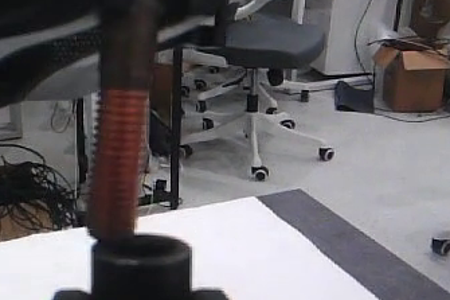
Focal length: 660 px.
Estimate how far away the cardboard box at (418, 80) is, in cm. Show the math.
True span ~ 33.7 cm
Edge pixels: (376, 71), (443, 86)
Span in the image = sqrt((443 - 376)**2 + (86 - 71)**2) = 69 px
Distance from the camera = focal length * true span / span in the image = 660 * 33.7 / 69 = 322.3 cm
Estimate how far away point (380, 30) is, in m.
3.62
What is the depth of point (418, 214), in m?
2.38
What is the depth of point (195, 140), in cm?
303.6
